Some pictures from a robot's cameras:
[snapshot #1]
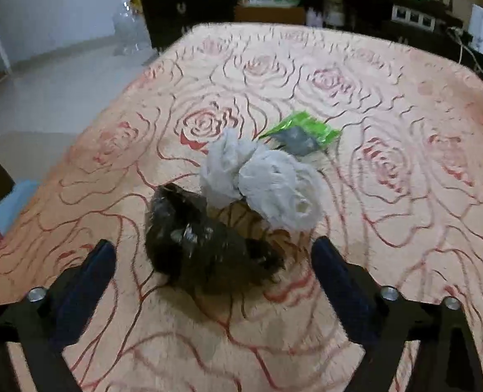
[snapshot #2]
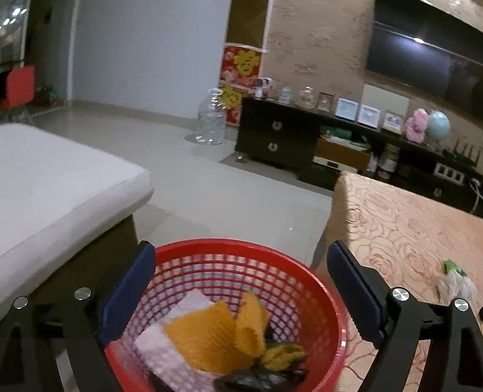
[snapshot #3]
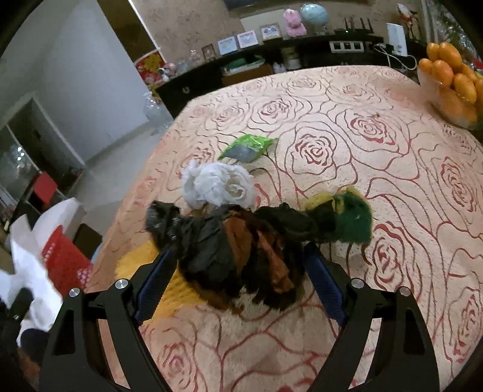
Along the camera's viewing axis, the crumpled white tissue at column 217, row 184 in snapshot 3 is 16.1 cm out.
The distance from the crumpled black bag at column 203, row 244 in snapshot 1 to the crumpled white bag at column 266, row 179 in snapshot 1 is 5.2 cm.
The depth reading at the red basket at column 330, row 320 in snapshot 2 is 19.3 cm.
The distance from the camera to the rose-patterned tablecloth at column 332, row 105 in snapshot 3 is 25.0 cm.
